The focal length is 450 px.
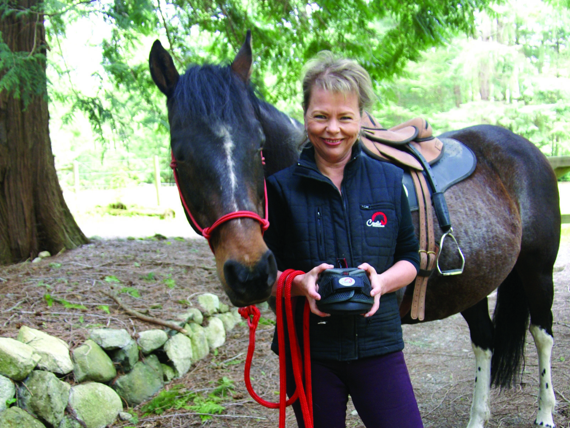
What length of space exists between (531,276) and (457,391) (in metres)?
1.08

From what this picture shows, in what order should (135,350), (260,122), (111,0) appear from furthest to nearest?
(111,0), (135,350), (260,122)

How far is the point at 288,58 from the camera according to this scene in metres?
5.44

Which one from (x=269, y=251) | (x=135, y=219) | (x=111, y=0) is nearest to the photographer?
(x=269, y=251)

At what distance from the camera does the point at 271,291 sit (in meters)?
1.39

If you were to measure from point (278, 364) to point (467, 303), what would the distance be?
6.97 feet

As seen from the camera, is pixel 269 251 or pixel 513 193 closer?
pixel 269 251

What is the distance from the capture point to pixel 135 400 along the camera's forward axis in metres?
3.09

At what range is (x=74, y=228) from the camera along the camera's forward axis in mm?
5658

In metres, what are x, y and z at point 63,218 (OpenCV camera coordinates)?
(-2.74, 0.06, 5.50)

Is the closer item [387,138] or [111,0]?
[387,138]

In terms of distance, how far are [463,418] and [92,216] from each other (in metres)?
10.0

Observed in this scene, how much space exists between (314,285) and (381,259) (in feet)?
0.96

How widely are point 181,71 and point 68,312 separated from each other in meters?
3.17

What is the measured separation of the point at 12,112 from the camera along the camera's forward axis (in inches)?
193

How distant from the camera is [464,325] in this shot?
4940 millimetres

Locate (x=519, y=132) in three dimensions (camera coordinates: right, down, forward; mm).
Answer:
(7167, -2471, 13738)

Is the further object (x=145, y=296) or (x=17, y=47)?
(x=17, y=47)

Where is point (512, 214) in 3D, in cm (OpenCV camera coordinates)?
(131, 0, 260)

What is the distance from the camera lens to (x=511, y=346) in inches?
121

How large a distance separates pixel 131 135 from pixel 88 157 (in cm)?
2024

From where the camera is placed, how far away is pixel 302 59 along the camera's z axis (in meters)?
5.42

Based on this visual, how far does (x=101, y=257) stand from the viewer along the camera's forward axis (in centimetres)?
509
